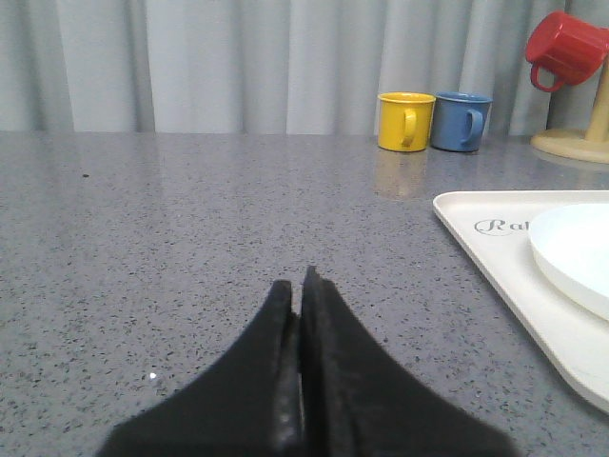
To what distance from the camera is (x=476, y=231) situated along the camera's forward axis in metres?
0.378

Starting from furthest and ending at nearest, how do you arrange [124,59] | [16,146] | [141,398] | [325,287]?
[124,59], [16,146], [141,398], [325,287]

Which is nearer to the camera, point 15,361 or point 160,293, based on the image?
point 15,361

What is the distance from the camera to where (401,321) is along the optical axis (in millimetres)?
267

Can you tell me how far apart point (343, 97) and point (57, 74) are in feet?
1.362

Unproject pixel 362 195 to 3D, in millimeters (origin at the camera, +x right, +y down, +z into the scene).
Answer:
(56, -12, 459)

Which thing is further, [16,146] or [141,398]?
[16,146]

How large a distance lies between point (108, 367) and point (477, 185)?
39.7 centimetres

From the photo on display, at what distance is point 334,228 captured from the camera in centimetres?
38.6

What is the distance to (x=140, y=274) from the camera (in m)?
0.312

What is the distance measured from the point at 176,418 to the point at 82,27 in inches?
27.63

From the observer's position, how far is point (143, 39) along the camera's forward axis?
667 mm

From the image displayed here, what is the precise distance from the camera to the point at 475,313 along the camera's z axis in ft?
0.906

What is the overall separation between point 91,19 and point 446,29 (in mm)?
494

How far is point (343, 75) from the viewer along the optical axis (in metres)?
0.692

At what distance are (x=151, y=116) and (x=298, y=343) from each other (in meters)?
0.667

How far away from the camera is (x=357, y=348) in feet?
0.274

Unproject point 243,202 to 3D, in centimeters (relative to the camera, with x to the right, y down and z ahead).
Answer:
(-5.9, -0.5, 43.9)

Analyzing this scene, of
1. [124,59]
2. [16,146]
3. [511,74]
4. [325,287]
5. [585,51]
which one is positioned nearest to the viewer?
[325,287]

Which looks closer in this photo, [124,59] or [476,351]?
[476,351]

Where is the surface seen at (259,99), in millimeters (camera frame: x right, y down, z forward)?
(-69, -161, 699)

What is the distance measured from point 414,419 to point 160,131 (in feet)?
2.277

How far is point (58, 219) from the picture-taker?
0.396 metres
